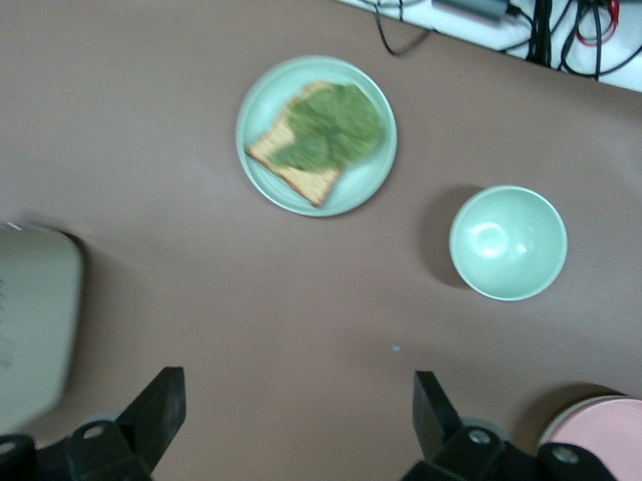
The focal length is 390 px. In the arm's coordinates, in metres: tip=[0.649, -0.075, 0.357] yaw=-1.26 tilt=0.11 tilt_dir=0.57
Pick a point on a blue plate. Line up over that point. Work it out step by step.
Blue plate: at (284, 82)
Going straight down, the gripper lands at: (324, 297)
Error right in the picture ~ -0.047 m
Error up in the picture ~ 0.281 m
Picture right, in the arm's axes = (cos(yaw), sin(yaw)) = (cos(-1.26), sin(-1.26)) = (0.306, -0.952)
Picture up, in the arm's axes = (-sin(yaw), cos(yaw)) = (0.952, 0.306)
Move = error right * picture right + error up * picture up = -0.047 * (0.306, -0.952) + 0.281 * (0.952, 0.306) = (0.253, 0.131) m
Target = tip + move = (0.649, -0.075) + (0.253, 0.131) = (0.902, 0.056) m
Length of the move = sqrt(0.253**2 + 0.131**2) = 0.285 m
Already lined up (within 0.02 m)? 0.285 >= 0.02, so no
